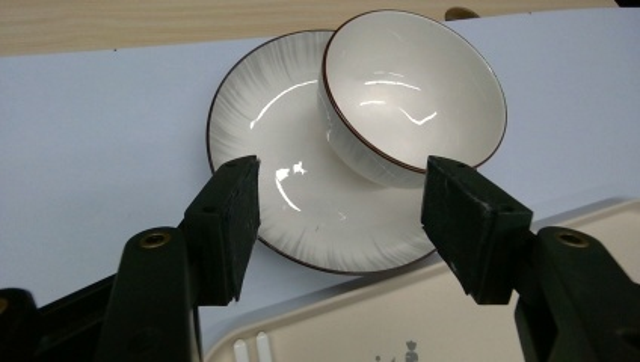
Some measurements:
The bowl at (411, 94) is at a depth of 0.24 metres.
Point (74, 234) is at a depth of 0.19 metres.
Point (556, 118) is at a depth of 0.30 metres.
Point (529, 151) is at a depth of 0.28 metres.
